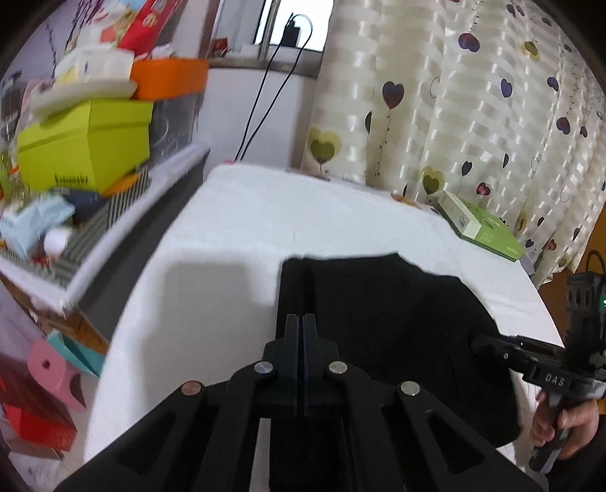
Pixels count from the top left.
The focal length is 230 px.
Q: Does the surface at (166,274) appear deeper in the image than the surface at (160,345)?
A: Yes
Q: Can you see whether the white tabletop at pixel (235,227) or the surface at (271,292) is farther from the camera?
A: white tabletop at pixel (235,227)
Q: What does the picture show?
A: A black gripper reaches over a folded black cloth on a white-covered table, with a heart-patterned curtain behind and a cluttered shelf on the left.
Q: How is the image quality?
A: Slightly soft, with a bright window
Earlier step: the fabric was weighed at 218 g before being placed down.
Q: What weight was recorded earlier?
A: 218 g
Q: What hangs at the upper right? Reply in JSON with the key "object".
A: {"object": "curtain with a heart pattern"}
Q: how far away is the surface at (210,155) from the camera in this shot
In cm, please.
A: 51.3
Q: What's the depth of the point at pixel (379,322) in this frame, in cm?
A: 18.4
